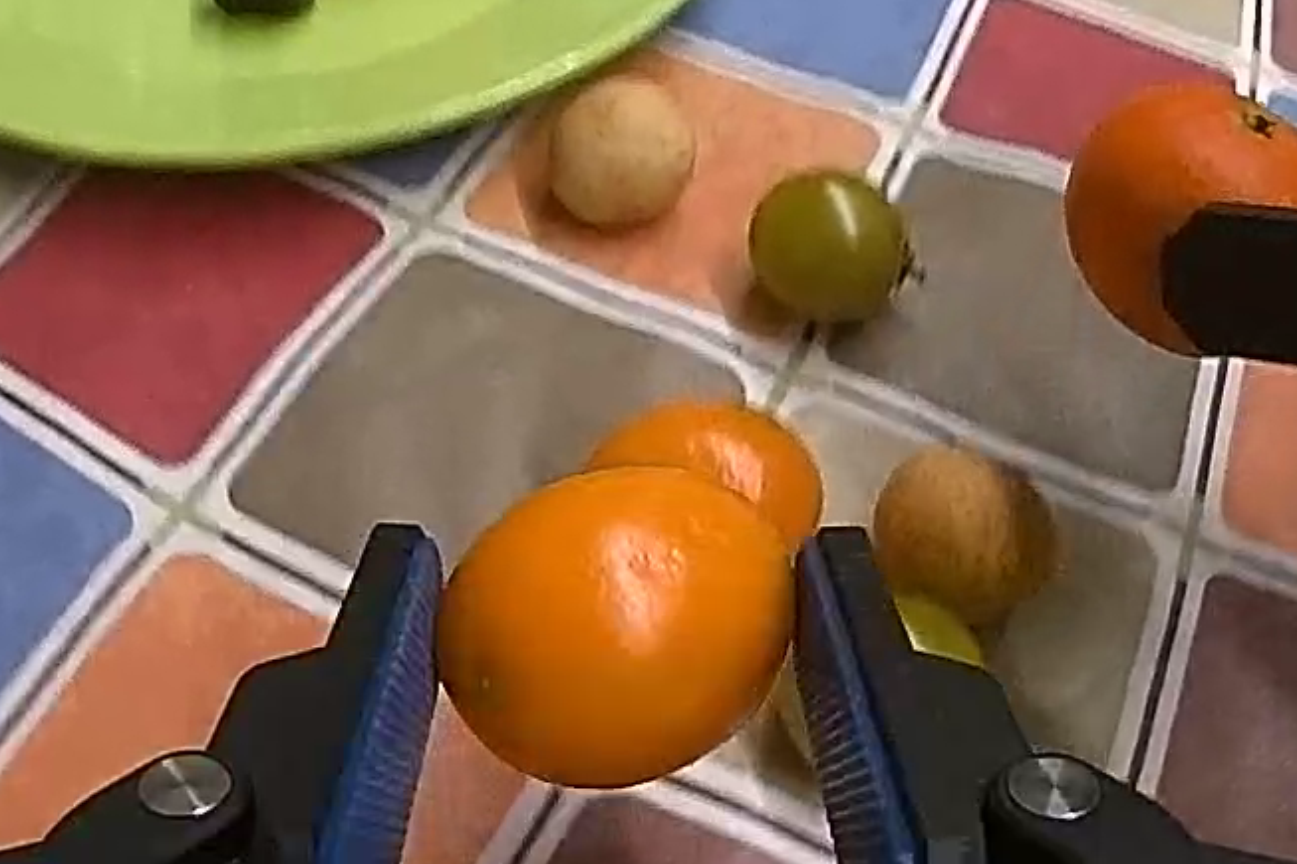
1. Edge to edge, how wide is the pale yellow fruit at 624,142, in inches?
Approximately 1.1 inches
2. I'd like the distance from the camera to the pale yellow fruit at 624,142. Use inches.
Approximately 8.8 inches
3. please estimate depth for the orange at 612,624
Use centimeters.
Approximately 10.5 centimeters
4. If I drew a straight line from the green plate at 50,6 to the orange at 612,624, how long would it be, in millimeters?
Approximately 239 millimeters
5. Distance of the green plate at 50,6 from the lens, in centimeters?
Approximately 27.5 centimeters
